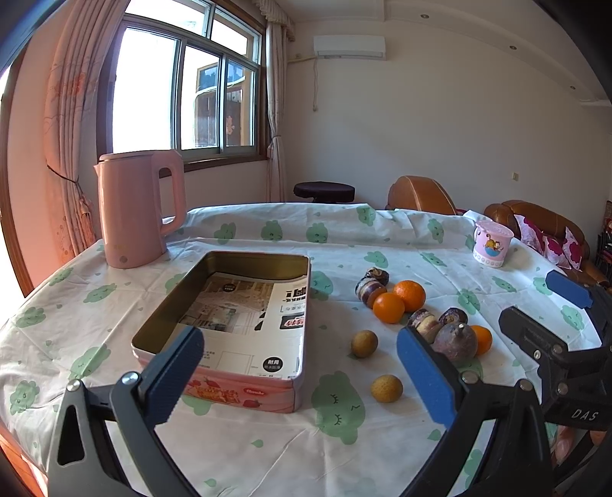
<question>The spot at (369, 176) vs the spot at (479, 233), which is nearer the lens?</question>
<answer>I'd say the spot at (479, 233).</answer>
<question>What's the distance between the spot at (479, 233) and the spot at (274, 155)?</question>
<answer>The distance is about 2209 millimeters.</answer>
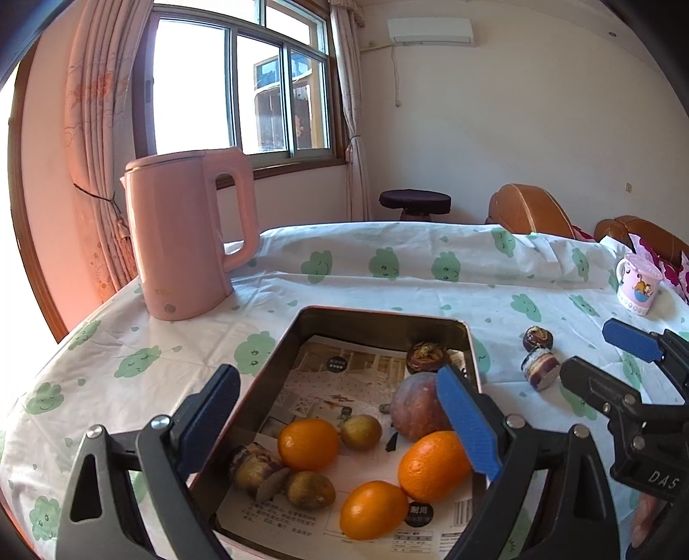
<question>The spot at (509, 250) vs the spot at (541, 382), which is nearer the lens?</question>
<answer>I'd say the spot at (541, 382).</answer>
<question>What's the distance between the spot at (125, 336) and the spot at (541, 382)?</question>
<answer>The distance is about 473 millimeters.</answer>
